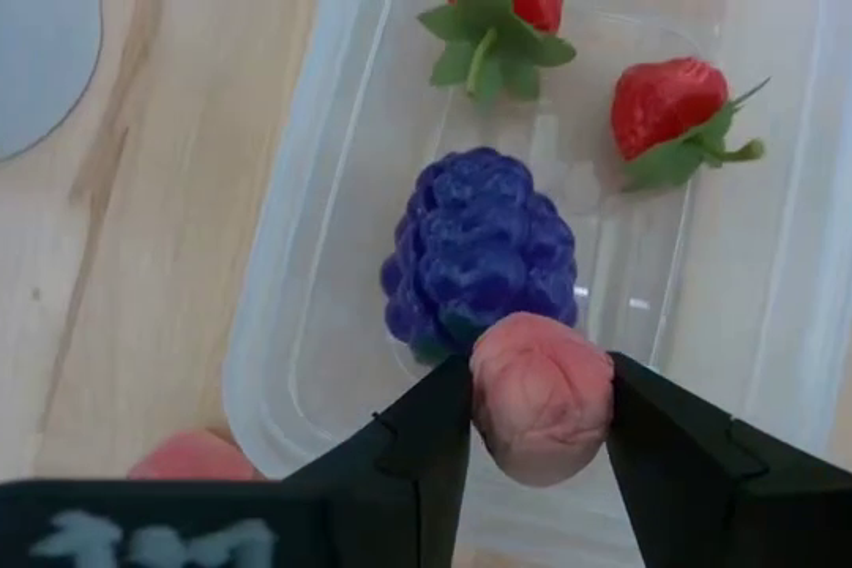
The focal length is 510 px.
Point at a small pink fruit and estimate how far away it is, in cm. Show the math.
Position in the image: (541, 377)
Edge pixels: (537, 486), (544, 318)
Apparent size = √((544 - 537)² + (486 - 318)²) = 168 px
Actual size ≈ 3.1 cm
Depth = focal length · actual size / apparent size = 510 · 3.1 / 168 = 9.4 cm
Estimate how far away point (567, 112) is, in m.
0.163
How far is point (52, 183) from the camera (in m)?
0.170
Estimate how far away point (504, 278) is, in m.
0.109
